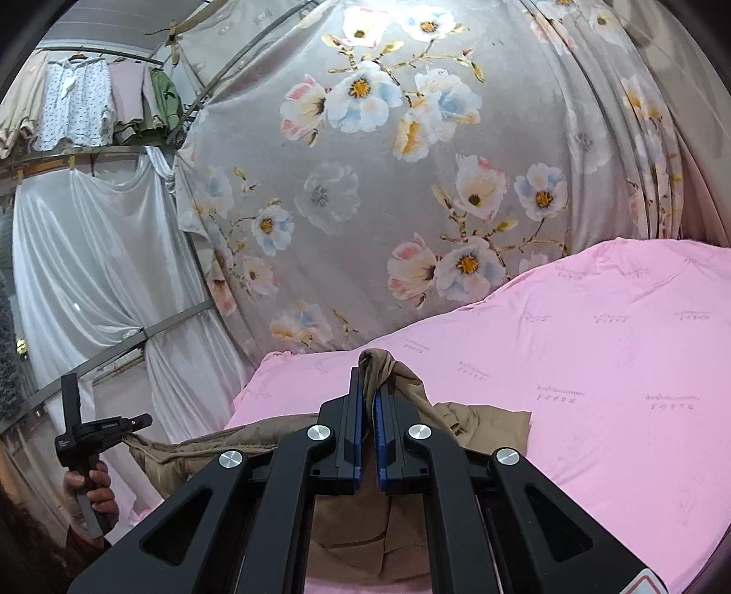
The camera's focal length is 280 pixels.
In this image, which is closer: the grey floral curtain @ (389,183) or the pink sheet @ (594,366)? the pink sheet
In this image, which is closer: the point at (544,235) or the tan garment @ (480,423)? the tan garment @ (480,423)
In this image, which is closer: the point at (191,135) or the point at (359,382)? the point at (359,382)
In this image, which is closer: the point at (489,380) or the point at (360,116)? the point at (489,380)
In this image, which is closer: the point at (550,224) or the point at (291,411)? the point at (550,224)
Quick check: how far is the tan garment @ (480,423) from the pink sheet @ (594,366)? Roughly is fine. around 9in
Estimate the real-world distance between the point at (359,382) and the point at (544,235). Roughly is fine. around 32in
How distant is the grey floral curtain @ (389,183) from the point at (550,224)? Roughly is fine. around 19in
